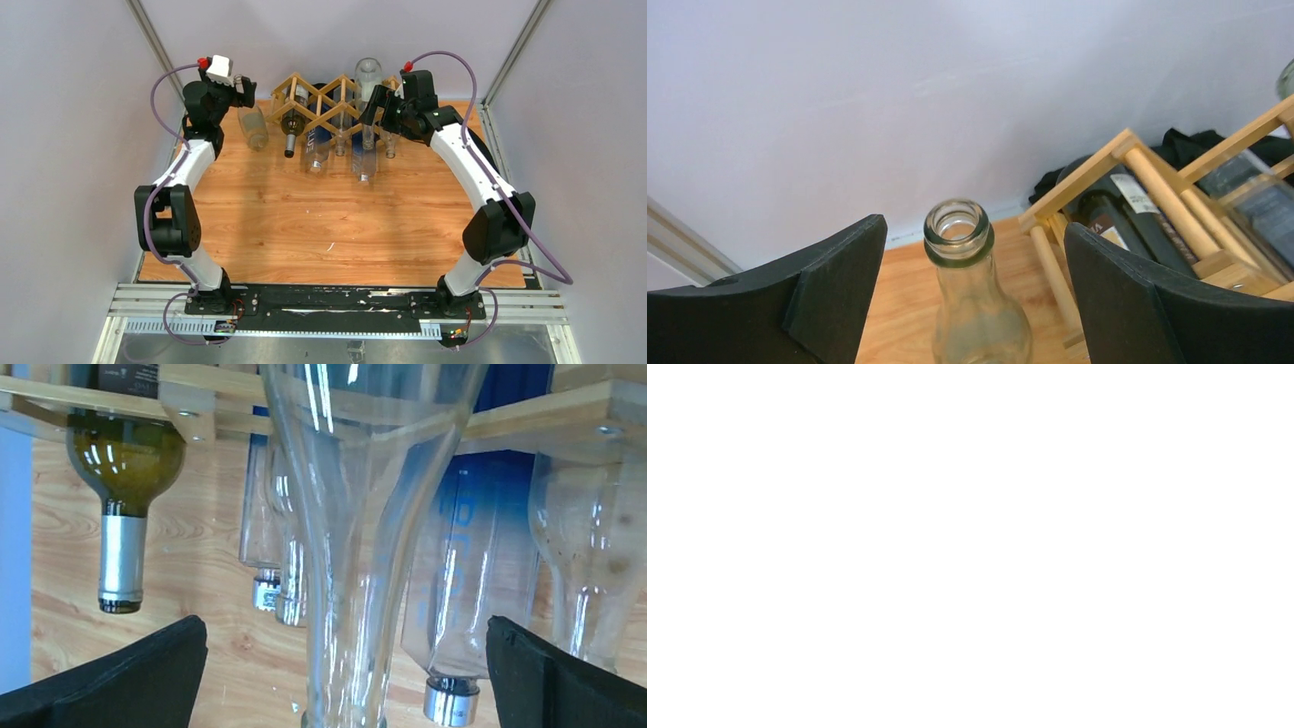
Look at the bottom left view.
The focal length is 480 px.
depth of the dark green wine bottle at (125, 466)
I need it in cm.
30.7
From the wrist camera view, is the dark green wine bottle at (125, 466) on the gripper's left side? (yes/no)
Yes
